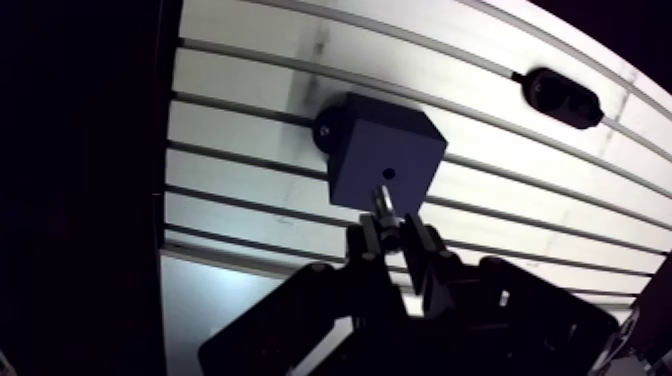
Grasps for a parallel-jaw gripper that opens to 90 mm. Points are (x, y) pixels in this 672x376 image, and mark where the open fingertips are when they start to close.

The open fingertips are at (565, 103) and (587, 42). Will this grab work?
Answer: No

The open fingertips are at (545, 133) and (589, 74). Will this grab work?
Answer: Yes

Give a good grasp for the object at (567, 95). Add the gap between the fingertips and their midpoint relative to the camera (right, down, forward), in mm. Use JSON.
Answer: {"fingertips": [[552, 128], [575, 75]], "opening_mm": 61, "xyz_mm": [245, -91, 324]}

